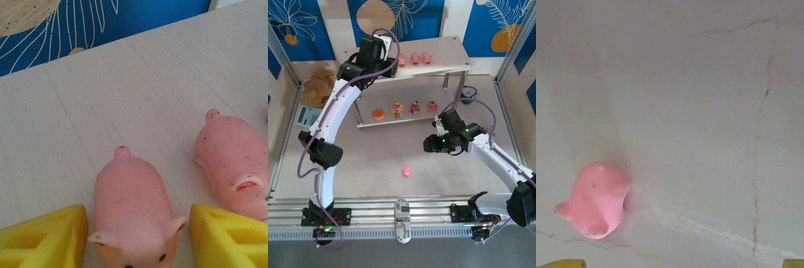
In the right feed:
What's the grasp width for the lone piglet at (x=596, y=199), in cm? A rough figure will do. Say it as you would aloud.
Answer:
three centimetres
